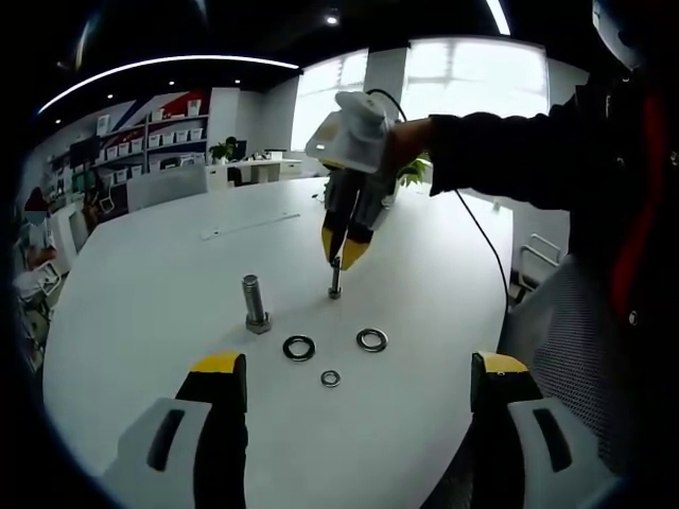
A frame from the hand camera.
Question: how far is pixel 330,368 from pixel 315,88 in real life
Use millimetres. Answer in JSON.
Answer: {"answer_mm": 4218}

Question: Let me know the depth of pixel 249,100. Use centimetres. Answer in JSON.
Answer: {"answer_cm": 377.8}

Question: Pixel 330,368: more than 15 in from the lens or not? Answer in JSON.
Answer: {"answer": false}

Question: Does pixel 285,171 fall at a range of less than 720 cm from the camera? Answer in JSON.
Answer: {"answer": true}

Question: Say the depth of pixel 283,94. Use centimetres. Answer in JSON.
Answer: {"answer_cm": 350.7}

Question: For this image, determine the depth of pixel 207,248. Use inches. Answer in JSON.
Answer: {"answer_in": 15.7}

